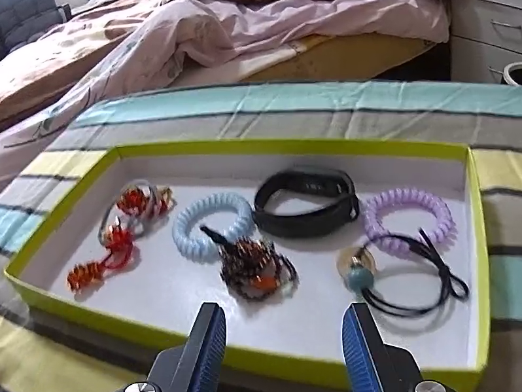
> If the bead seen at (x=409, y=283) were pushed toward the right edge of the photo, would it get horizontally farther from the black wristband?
yes
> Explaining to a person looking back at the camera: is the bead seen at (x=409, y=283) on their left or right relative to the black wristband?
left
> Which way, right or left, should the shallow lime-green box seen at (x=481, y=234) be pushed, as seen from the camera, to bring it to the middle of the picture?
left
